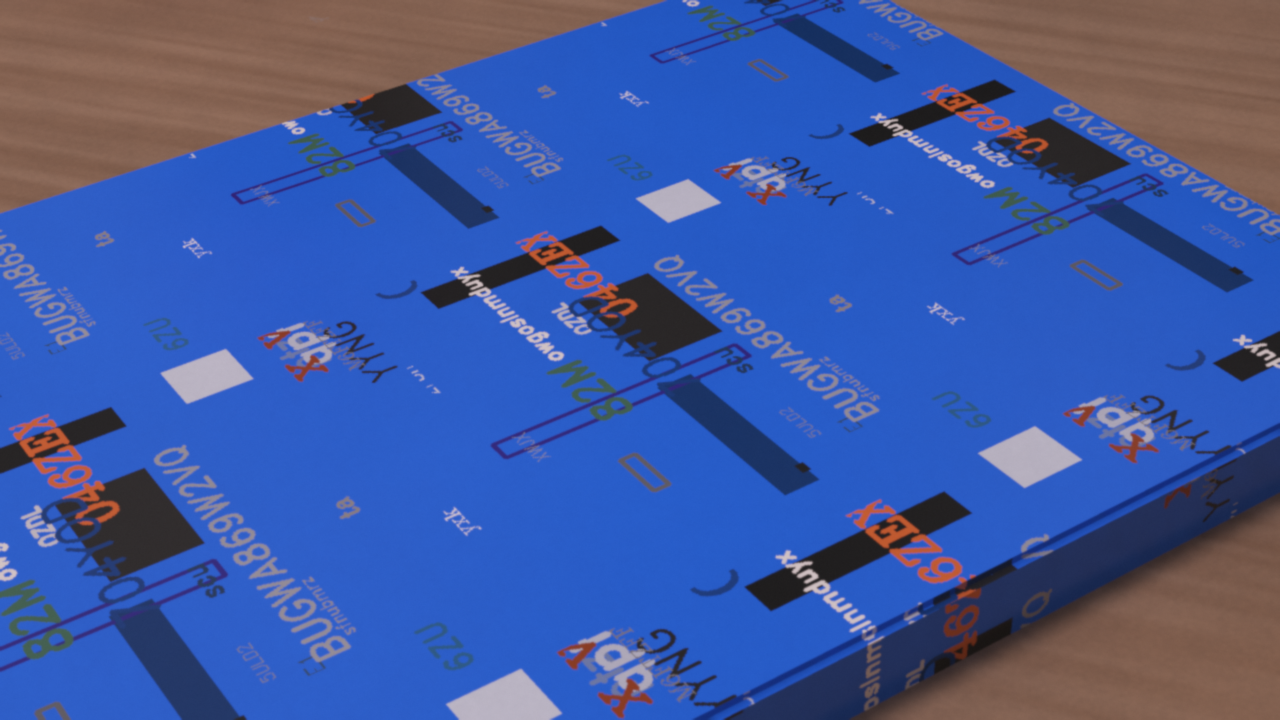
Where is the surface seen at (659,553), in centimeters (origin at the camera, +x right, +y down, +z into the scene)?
(0.2, 2.2, 24.4)

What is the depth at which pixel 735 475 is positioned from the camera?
0.255m

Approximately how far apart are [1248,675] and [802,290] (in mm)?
80

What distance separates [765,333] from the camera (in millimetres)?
280

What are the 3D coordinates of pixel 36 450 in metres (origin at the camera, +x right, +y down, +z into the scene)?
(-0.074, 0.011, 0.262)

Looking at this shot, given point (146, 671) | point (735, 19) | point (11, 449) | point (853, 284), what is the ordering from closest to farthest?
point (146, 671) < point (11, 449) < point (853, 284) < point (735, 19)

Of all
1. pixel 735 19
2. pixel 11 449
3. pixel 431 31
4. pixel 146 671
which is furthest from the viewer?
pixel 431 31

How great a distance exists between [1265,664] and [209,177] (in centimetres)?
16.5

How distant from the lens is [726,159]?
1.040ft

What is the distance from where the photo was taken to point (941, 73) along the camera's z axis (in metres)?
0.337

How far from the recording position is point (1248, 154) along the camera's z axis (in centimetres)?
33.6

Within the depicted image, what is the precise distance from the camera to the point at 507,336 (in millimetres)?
280

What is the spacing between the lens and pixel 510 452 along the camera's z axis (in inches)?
10.24

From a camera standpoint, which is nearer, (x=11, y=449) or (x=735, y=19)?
(x=11, y=449)

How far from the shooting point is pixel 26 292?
29.2 cm

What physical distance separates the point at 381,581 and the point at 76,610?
34 mm

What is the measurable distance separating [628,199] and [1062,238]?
0.202 ft

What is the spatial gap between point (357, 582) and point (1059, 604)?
8.1 centimetres

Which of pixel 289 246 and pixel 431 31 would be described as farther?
pixel 431 31

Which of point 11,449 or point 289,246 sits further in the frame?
point 289,246

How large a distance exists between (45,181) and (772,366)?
5.16 inches

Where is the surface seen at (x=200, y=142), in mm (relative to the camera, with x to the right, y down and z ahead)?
(-71, -35, 347)

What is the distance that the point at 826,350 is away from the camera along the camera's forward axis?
10.87 inches
